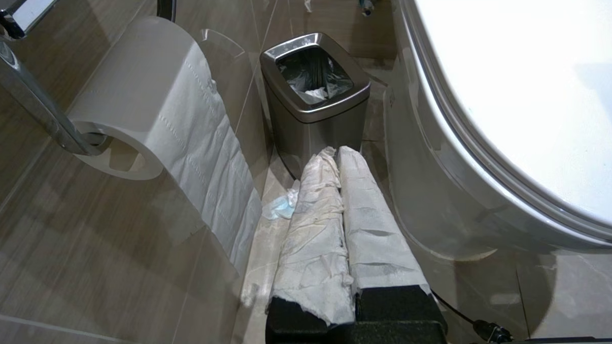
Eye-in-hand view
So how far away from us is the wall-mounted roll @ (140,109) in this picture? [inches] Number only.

7.9

